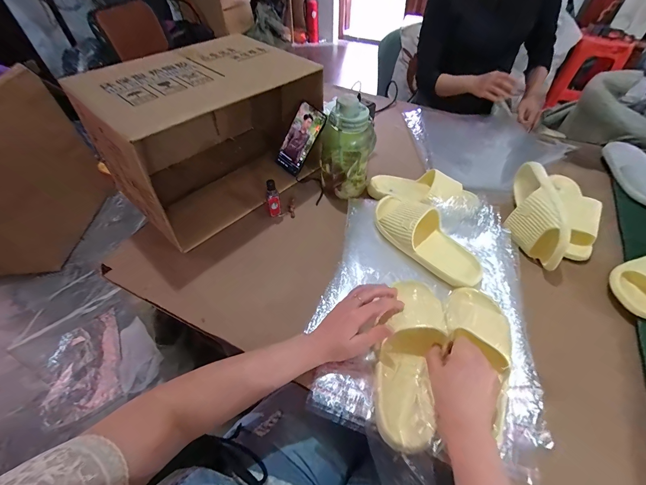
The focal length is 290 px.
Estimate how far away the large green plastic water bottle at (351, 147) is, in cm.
62.9
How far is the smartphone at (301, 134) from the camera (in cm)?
69.5
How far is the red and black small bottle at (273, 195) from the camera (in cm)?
62.8
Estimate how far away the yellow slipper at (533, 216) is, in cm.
60.1
